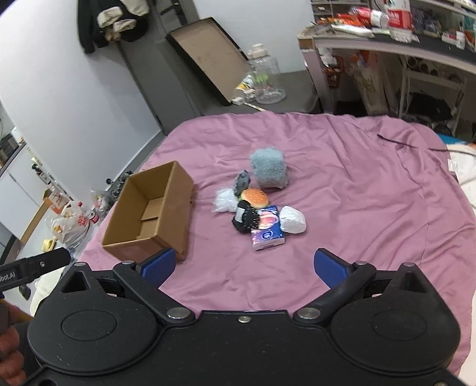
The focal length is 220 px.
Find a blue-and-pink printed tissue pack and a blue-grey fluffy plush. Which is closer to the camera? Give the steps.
Blue-and-pink printed tissue pack: at (268, 233), depth ≈ 35.2 cm
Blue-grey fluffy plush: at (268, 172), depth ≈ 40.6 cm
Comparison: 35.2 < 40.6
Answer: blue-and-pink printed tissue pack
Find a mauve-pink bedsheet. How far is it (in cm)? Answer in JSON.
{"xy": [342, 184], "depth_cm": 38.8}
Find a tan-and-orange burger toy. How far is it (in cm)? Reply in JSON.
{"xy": [255, 199], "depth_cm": 40.4}
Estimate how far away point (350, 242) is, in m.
0.321
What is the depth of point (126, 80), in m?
1.354
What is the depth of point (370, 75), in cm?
65.4
